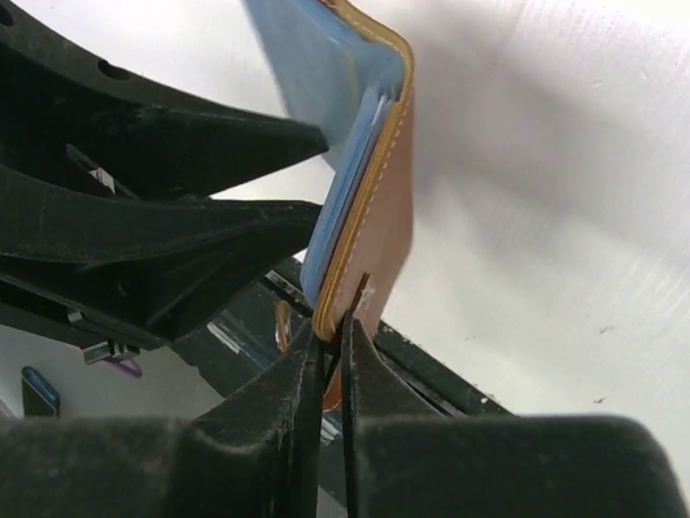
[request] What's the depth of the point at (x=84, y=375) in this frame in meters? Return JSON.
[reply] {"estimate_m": 0.582}
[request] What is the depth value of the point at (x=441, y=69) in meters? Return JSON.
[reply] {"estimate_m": 0.227}
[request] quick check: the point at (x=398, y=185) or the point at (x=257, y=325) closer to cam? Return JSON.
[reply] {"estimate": "point at (x=398, y=185)"}
